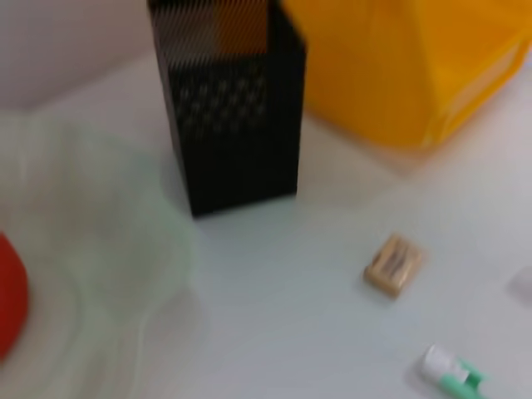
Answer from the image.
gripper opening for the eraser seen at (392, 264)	2.3 cm
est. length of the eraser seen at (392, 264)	3.4 cm
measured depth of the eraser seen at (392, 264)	28.4 cm
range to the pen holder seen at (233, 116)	27.0 cm
